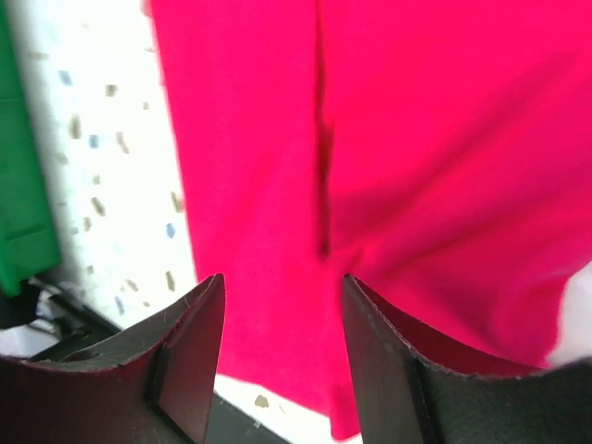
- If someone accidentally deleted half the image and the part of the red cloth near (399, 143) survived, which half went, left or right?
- Left.
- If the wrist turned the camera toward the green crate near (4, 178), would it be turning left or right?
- Left.
